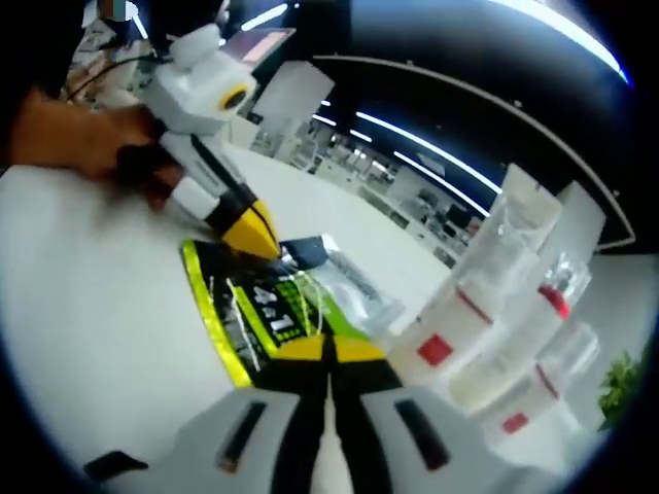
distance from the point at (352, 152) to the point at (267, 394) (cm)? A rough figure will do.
552 cm.

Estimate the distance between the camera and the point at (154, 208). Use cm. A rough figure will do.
14 cm.

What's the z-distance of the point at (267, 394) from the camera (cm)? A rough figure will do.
6 cm.

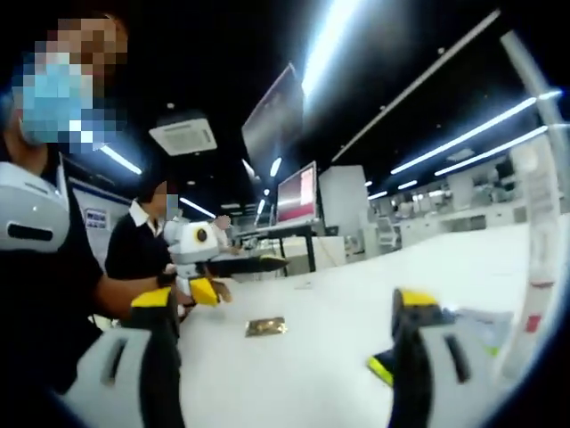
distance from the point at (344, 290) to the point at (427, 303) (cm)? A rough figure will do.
35 cm.

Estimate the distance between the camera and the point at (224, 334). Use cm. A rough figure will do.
23 cm.

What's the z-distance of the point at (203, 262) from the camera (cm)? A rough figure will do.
28 cm.

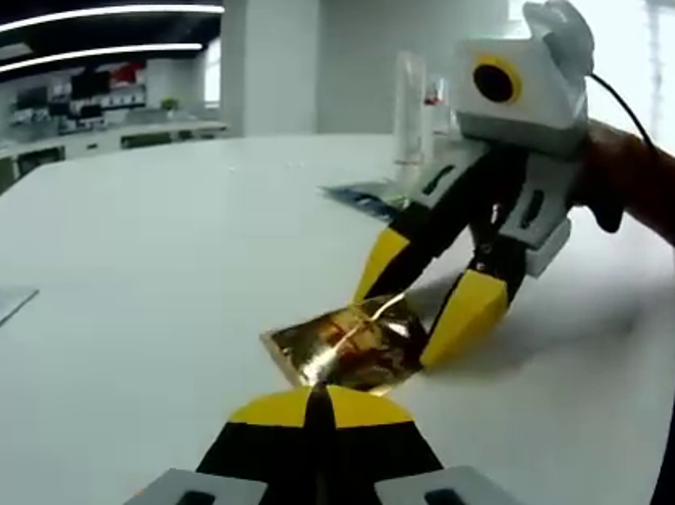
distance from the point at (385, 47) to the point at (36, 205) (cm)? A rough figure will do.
344 cm.

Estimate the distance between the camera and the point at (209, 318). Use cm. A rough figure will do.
16 cm.

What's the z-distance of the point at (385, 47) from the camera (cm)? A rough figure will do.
297 cm.

